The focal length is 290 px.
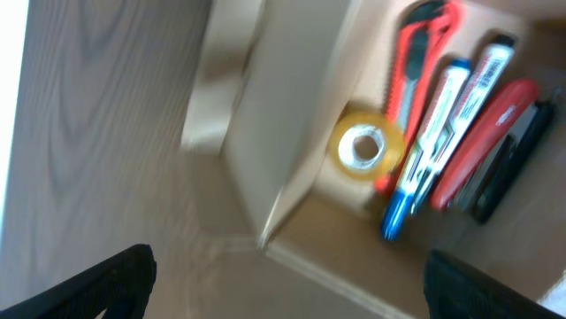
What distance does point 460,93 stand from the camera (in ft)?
0.652

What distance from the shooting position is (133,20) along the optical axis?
291 millimetres

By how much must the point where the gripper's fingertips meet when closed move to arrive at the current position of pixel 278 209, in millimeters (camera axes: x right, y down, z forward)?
(-4, -2, 90)

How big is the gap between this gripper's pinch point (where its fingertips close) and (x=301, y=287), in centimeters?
22.4

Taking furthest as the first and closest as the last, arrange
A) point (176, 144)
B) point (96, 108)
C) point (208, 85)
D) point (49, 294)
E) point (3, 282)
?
point (3, 282) > point (96, 108) > point (176, 144) > point (208, 85) > point (49, 294)

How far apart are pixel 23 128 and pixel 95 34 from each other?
0.192 meters

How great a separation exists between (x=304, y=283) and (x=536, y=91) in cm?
24.7

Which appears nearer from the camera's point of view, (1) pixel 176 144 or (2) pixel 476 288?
(2) pixel 476 288

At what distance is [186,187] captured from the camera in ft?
1.041

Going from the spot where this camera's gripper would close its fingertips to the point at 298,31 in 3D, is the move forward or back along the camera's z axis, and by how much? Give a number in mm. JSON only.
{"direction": "forward", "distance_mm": 73}

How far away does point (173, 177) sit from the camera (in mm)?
320

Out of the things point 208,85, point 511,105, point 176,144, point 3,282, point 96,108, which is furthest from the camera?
point 3,282

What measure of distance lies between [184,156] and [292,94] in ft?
0.601

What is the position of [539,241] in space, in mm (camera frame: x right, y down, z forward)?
(138, 45, 155)

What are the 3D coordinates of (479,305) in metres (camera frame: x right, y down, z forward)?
(0.047, 0.035, 0.069)

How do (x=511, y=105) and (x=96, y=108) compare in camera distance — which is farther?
(x=96, y=108)

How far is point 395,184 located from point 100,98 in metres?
0.331

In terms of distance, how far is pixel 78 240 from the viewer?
0.404 meters

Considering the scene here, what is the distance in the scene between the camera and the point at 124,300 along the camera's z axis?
0.274ft

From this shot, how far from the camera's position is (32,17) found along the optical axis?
33.4cm

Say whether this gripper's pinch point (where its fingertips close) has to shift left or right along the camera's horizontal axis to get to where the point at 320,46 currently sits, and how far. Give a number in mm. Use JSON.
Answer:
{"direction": "right", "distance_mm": 19}

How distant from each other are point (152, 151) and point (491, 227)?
12.77 inches

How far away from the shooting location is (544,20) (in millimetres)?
178

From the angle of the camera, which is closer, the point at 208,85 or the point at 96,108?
the point at 208,85

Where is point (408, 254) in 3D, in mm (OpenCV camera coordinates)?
(99, 77, 232)

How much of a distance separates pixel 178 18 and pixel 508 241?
12.64 inches

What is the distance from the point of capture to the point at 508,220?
0.618 ft
